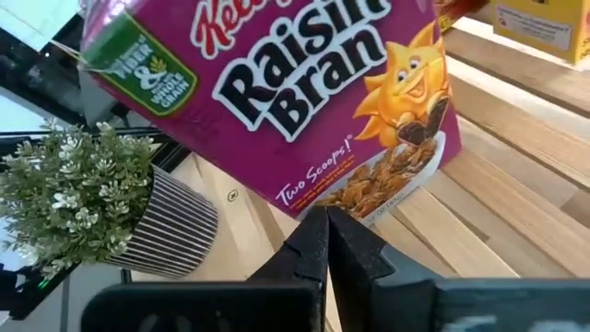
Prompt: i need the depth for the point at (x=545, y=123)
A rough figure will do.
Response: ~12 cm

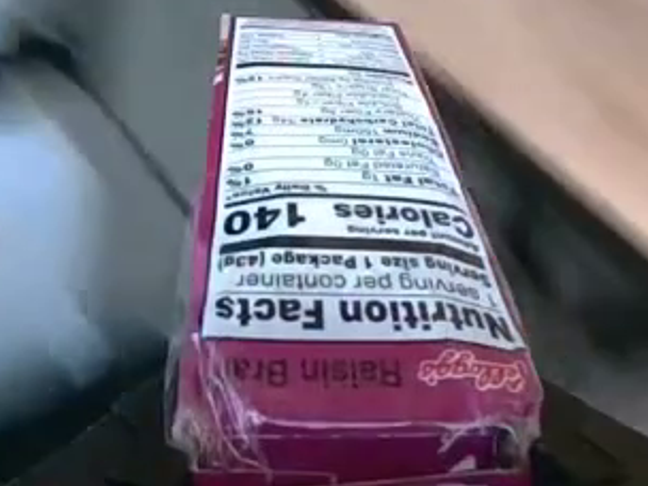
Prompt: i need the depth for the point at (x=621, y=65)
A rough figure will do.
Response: ~32 cm

